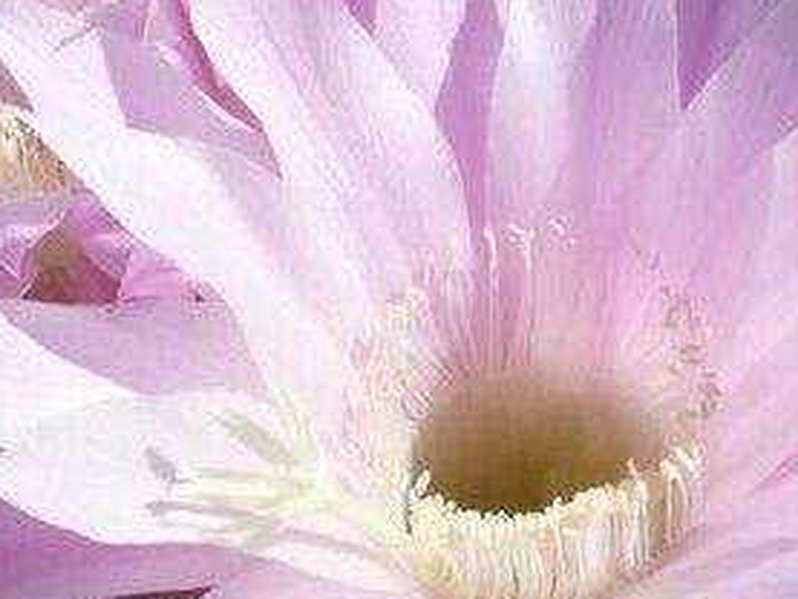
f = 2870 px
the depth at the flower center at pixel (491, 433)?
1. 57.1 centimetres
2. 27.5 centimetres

2. 27.5 centimetres

